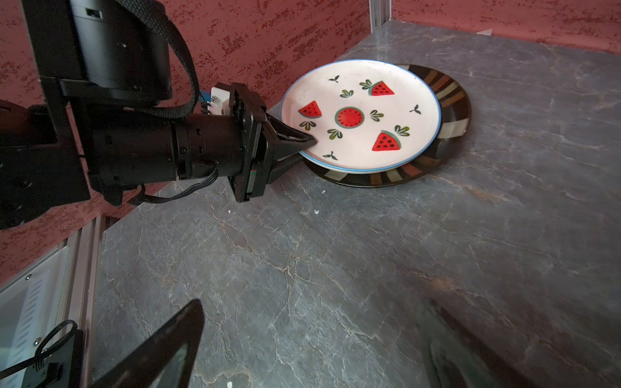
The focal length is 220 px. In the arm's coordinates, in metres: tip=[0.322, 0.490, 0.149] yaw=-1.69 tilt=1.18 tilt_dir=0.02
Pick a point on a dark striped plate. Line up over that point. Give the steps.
Dark striped plate: at (450, 100)
Going straight down, the gripper lands at: (352, 345)
Offset right in the picture ≈ 0.162 m
Offset up in the picture ≈ 0.233 m
Picture right, in the arm's axes = (cos(yaw), sin(yaw)) = (cos(-1.69), sin(-1.69)) = (-0.119, -0.993)
Picture up, in the arm's axes = (-sin(yaw), cos(yaw)) = (0.993, -0.119)
Move = offset right * picture right + offset up * picture up = 0.162 * (-0.119, -0.993) + 0.233 * (0.993, -0.119) = (0.212, -0.189) m
New position = tip + move = (0.322, 0.490) + (0.212, -0.189) = (0.534, 0.301) m
Length of the move = sqrt(0.212^2 + (-0.189)^2) = 0.284 m
Lined up before the move (within 0.02 m)? 0.284 >= 0.02, so no
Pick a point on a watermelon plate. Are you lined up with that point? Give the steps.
Watermelon plate: at (359, 115)
Going straight down, the gripper lands at: (352, 345)
Offset right in the picture ≈ 0.051 m
Offset up in the picture ≈ 0.242 m
Picture right, in the arm's axes = (cos(yaw), sin(yaw)) = (cos(-1.69), sin(-1.69)) = (-0.119, -0.993)
Picture up, in the arm's axes = (-sin(yaw), cos(yaw)) = (0.993, -0.119)
Move = offset right * picture right + offset up * picture up = 0.051 * (-0.119, -0.993) + 0.242 * (0.993, -0.119) = (0.234, -0.079) m
New position = tip + move = (0.322, 0.490) + (0.234, -0.079) = (0.556, 0.411) m
Length of the move = sqrt(0.234^2 + (-0.079)^2) = 0.247 m
Lined up (within 0.02 m)? 0.247 >= 0.02, so no
